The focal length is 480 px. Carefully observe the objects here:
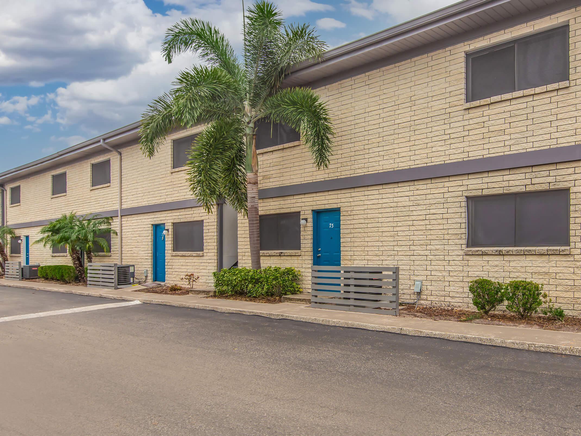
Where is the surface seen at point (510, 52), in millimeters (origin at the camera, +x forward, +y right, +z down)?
(10034, 4644, -3500)

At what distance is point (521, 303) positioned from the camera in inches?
346

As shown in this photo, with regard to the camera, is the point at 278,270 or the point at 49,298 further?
the point at 49,298

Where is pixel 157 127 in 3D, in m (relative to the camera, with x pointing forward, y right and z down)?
(12.84, -3.56, -2.44)

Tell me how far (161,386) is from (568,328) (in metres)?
6.74

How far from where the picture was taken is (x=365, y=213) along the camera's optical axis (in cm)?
1231

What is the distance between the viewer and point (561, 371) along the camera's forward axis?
5.85 meters

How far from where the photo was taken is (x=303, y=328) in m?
9.15

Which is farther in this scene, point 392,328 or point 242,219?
point 242,219

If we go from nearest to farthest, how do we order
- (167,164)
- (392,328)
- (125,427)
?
(125,427)
(392,328)
(167,164)

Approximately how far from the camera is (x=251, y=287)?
1317 cm

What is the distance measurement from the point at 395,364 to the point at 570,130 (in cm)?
607

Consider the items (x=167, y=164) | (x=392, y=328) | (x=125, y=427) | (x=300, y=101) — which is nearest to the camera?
(x=125, y=427)

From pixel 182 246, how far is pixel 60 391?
1264 cm

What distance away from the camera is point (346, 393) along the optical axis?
5.15 meters

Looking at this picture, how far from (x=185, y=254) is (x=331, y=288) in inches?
320

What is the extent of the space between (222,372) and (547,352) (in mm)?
4585

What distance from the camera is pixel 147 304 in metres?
13.6

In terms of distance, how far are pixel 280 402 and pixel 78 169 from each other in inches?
852

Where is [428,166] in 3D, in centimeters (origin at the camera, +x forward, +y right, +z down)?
(1107, 321, -121)

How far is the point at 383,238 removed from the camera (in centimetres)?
1190

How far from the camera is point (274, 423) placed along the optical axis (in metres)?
4.33
